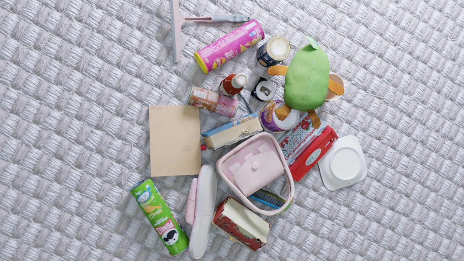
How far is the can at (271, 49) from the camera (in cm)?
99.6
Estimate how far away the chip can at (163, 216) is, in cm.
96.9
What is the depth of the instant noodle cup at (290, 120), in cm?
101.2
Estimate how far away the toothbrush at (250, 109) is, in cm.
104.0
